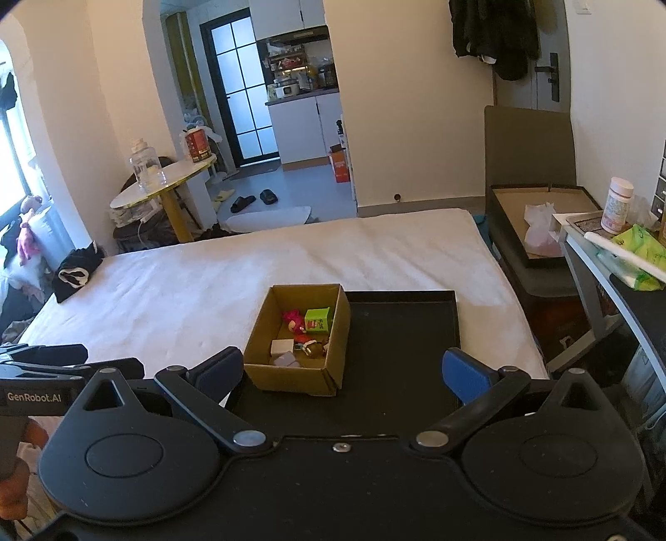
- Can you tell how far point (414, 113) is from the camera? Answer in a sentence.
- The camera sees point (414, 113) at a depth of 63.6 in.
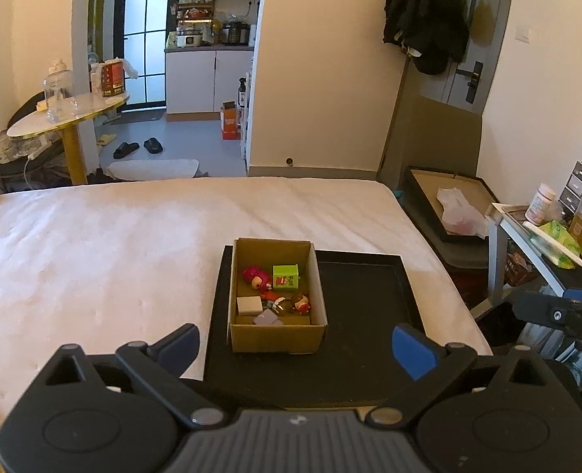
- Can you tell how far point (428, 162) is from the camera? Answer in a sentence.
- The camera sees point (428, 162) at a depth of 43.1 in.
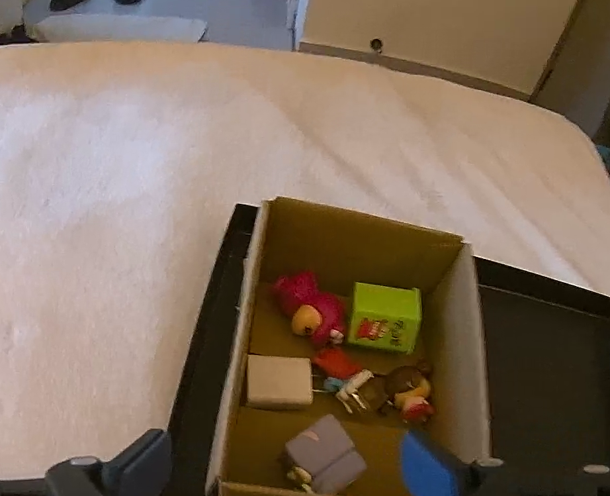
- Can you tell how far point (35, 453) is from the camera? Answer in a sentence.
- The camera sees point (35, 453) at a depth of 11.3 in.
